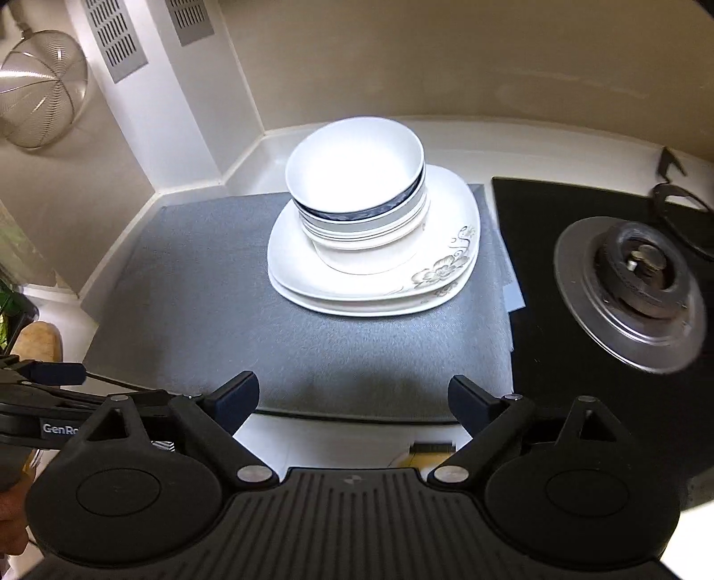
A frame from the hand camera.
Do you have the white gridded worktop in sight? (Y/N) N
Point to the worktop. column 188, row 286
